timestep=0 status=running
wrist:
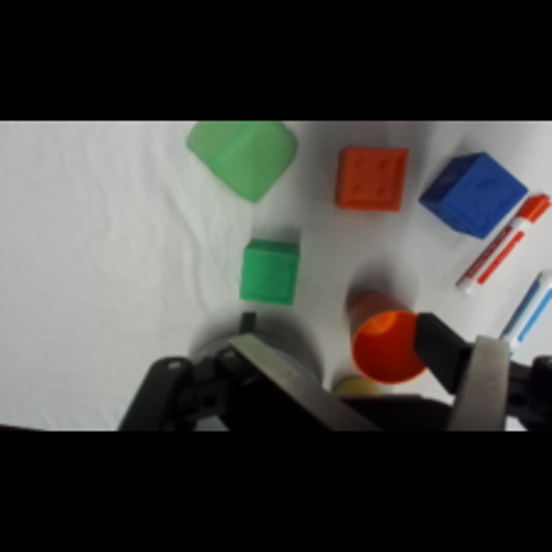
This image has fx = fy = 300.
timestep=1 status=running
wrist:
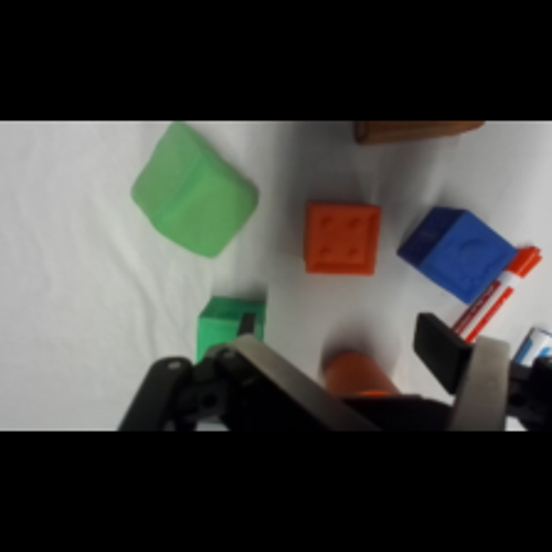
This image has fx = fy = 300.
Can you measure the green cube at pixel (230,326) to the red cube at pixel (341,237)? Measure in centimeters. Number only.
12.0

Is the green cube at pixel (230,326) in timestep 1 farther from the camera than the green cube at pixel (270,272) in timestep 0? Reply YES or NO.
NO

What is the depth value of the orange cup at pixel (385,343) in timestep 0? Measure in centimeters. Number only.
35.9

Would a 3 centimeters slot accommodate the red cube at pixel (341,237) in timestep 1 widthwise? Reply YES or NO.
NO

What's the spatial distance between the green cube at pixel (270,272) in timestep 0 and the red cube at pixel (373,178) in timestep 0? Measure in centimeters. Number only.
13.2

